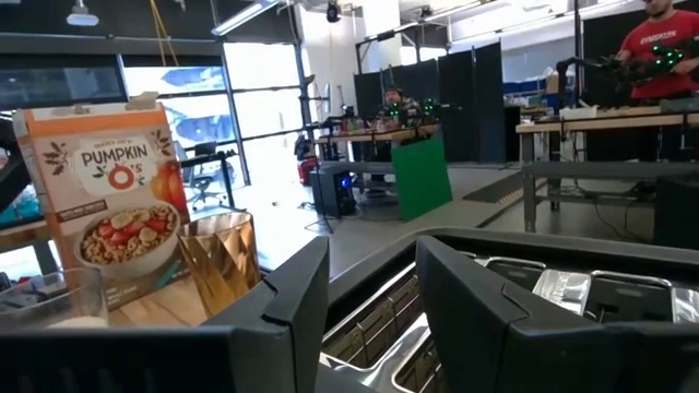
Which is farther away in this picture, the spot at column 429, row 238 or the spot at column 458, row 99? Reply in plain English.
The spot at column 458, row 99, by depth.

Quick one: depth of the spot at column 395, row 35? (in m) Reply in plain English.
It's roughly 4.87 meters from the lens.

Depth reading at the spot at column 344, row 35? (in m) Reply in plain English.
About 4.82 meters from the camera.

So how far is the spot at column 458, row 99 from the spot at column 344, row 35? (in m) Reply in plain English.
I'd say 1.76 meters.

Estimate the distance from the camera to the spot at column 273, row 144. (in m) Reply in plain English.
4.68 meters or so.

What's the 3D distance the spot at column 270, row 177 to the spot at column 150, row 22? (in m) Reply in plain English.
approx 2.27 meters

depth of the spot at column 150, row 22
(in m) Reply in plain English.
It's 4.11 meters away.

